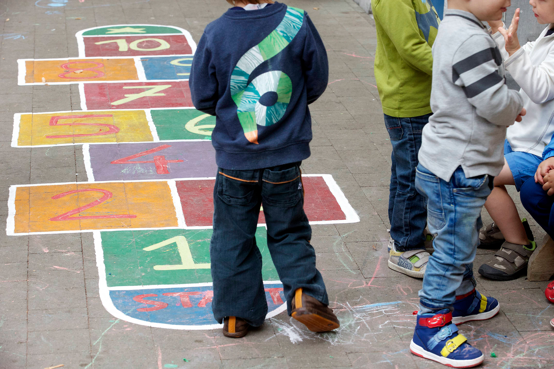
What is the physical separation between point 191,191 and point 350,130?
256 cm

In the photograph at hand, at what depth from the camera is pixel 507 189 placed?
9.23 metres

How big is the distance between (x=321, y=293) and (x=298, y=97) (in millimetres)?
907

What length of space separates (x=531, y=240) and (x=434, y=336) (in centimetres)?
197

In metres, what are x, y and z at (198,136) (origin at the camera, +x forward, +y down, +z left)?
(10.30, -0.39, 0.64)

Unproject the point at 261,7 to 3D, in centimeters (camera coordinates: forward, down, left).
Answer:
(518, -72, 6)

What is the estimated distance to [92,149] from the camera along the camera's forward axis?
9687 millimetres

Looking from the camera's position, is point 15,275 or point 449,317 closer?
point 449,317

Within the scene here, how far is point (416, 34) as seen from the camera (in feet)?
20.1

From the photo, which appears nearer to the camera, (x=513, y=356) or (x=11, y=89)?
(x=513, y=356)

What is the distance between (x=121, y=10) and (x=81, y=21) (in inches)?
50.5

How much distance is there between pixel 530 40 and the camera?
1224 cm

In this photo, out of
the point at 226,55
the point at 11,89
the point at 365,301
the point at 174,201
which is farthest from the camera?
the point at 11,89

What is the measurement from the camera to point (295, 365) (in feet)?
17.9

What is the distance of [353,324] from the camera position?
6047 mm

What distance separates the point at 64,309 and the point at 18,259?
0.94 meters

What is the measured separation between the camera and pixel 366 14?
1848cm

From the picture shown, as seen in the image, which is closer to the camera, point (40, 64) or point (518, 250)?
point (518, 250)

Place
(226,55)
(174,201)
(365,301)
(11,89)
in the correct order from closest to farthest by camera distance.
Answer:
1. (226,55)
2. (365,301)
3. (174,201)
4. (11,89)

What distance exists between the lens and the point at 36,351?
5469 mm

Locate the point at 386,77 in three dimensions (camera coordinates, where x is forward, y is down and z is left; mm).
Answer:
(6676, -564, -575)

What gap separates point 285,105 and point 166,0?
13.8 metres

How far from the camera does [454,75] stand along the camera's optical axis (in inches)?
195
